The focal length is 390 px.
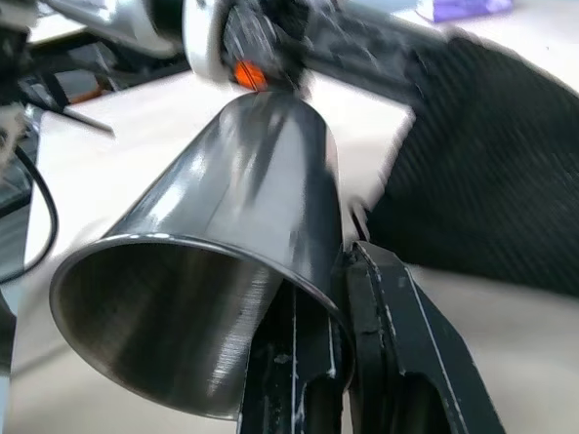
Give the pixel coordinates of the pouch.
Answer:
[504,168]

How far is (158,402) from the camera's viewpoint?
0.287ft

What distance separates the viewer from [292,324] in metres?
0.064

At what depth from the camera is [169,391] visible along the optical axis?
89 mm

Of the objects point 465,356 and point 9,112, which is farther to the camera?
point 9,112

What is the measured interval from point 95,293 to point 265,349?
1.61 inches

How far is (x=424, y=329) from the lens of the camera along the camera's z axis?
62mm

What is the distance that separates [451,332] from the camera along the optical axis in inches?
2.47

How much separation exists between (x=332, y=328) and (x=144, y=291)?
0.180 feet

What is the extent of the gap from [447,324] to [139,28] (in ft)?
0.574

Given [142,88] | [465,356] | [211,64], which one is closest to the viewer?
[465,356]

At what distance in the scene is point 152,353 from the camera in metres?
0.091

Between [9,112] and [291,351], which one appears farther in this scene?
[9,112]

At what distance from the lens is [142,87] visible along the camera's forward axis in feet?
1.801

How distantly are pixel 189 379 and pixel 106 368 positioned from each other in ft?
0.070

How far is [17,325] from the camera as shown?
227mm

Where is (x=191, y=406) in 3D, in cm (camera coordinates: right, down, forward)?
(-2.3, 4.5, 9.0)

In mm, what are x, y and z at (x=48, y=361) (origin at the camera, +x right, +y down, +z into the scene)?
(-128, 77, 202)
